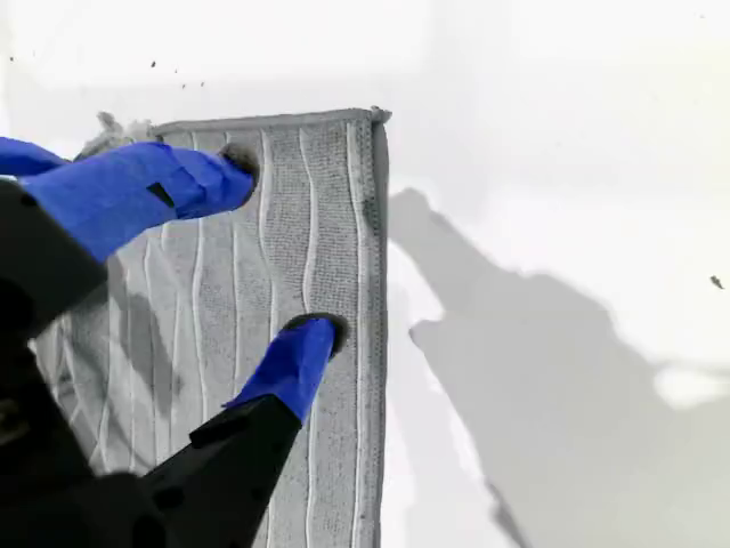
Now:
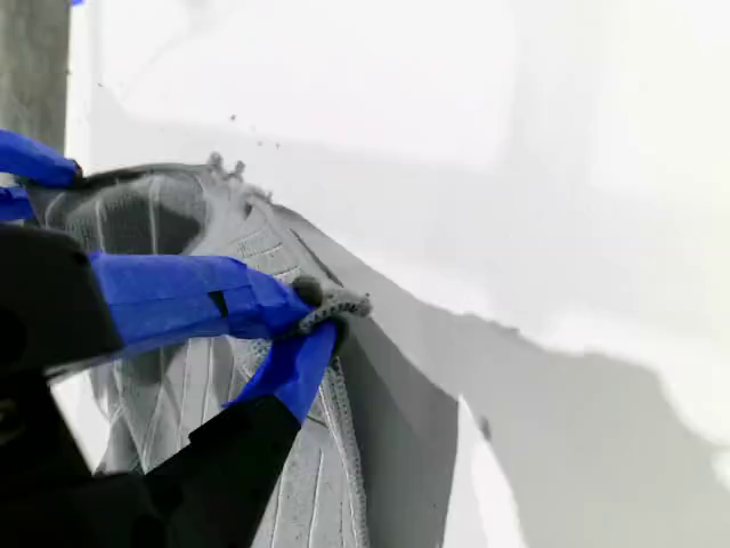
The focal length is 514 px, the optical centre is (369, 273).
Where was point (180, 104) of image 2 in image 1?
[96, 61]
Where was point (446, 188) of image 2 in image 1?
[374, 95]
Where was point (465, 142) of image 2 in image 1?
[387, 42]
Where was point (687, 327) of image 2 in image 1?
[616, 186]
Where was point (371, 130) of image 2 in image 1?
[292, 49]
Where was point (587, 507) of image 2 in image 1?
[542, 384]
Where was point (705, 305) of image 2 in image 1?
[631, 161]
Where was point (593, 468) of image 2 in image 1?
[543, 345]
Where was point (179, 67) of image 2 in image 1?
[90, 23]
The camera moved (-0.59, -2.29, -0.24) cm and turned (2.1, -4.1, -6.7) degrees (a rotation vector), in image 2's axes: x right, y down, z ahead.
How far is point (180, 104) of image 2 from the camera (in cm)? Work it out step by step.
Same point in image 1: (96, 61)
Lens distortion: small
With the camera's turn undone = (96, 61) rotated by (-2.1, 4.1, 6.7) degrees = (169, 62)
Disparity in y = 62 - 104 = -42 px
Pixels from centre = 62 - 273 = -211 px
Depth = (focal length × move down - pixels from centre × move ahead) / disparity = (514 × (-2.29) - (-211) × (-0.24)) / (-42) = (-1177.06 - 50.64) / (-42) = -1227.7 / (-42) = 29.2 cm
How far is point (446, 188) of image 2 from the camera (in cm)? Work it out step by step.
Same point in image 1: (374, 95)
Lens distortion: small
With the camera's turn undone = (374, 95) rotated by (-2.1, 4.1, 6.7) degrees = (430, 119)
Disparity in y = 119 - 188 = -69 px
Pixels from centre = 119 - 273 = -154 px
Depth = (focal length × move down - pixels from centre × move ahead) / disparity = (514 × (-2.29) - (-154) × (-0.24)) / (-69) = (-1177.06 - 36.96) / (-69) = -1214.02 / (-69) = 17.6 cm
